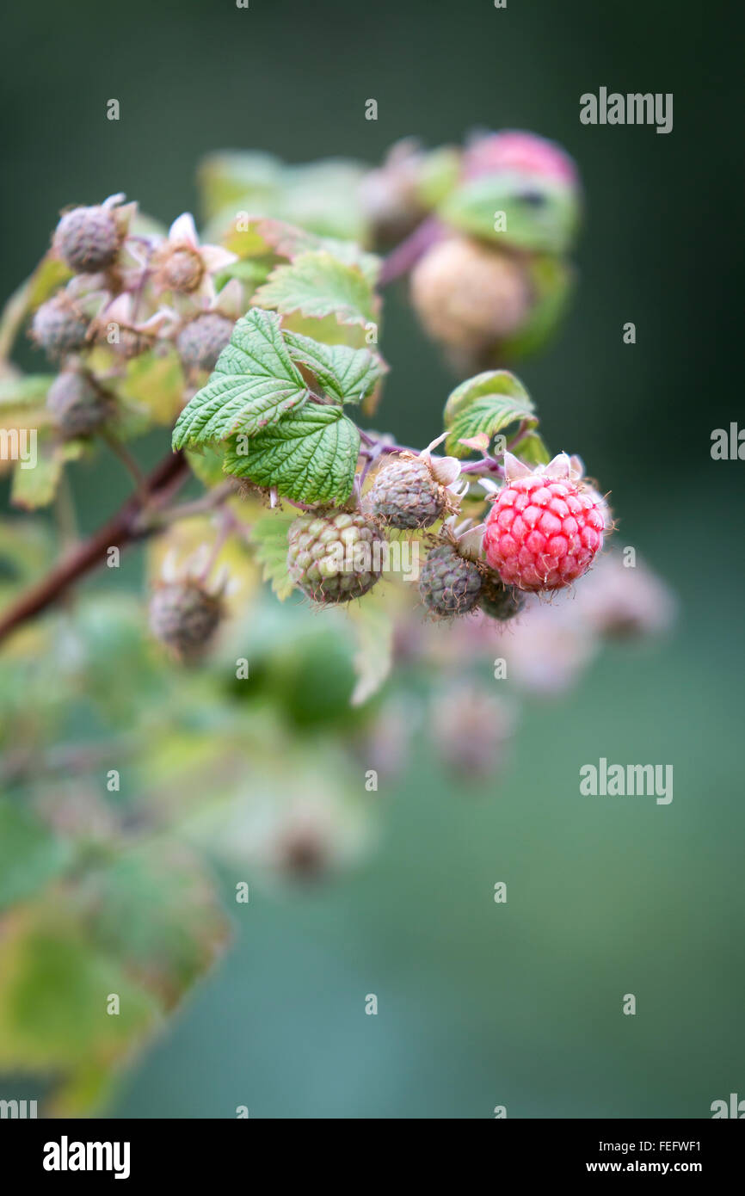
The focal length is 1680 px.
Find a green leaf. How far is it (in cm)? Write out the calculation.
Pixel: (156, 916)
Edges: (119, 856), (195, 980)
Apparent size = sqrt((195 - 119)^2 + (980 - 856)^2) = 145 px
Actual size: about 2.5 cm
Depth = focal length * actual size / apparent size = 1680 * 2.5 / 145 = 29.0 cm
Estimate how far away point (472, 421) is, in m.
0.207
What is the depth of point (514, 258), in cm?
30.1
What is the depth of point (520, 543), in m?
0.193
